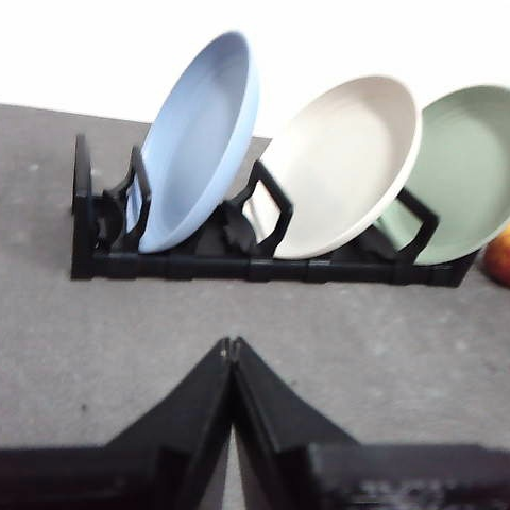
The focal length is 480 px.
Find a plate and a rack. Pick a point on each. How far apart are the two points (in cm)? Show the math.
Plate: at (198, 138), depth: about 44.5 cm
Rack: at (224, 250), depth: about 47.1 cm
Offset across the image: about 10.6 cm
Depth offset = 47.1 - 44.5 = 2.6 cm
Distance = sqrt(offset across the image^2 + depth offset^2) = sqrt(10.6^2 + 2.6^2) = 10.9 cm
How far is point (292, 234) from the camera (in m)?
0.463
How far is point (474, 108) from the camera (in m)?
0.520
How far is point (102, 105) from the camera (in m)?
0.699
